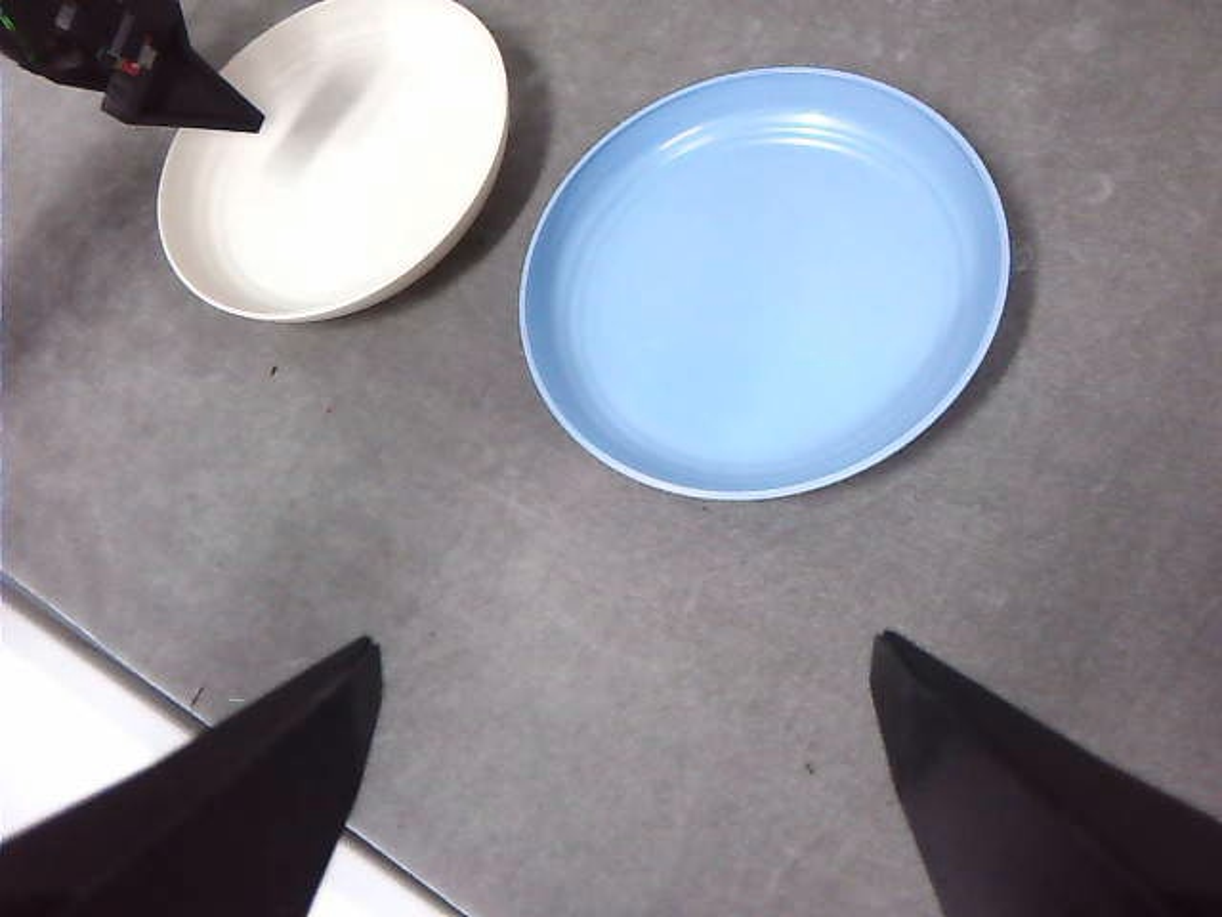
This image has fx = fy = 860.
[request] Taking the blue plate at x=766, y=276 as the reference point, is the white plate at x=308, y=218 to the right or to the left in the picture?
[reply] left
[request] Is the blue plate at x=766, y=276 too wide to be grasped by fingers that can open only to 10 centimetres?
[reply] yes
